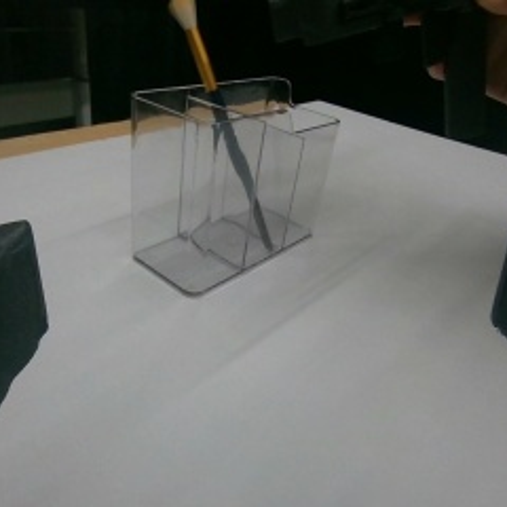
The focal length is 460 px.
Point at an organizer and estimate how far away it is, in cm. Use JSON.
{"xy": [233, 180], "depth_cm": 24.3}
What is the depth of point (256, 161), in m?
0.250
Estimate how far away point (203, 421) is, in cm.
19.4
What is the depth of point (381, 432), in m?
0.200
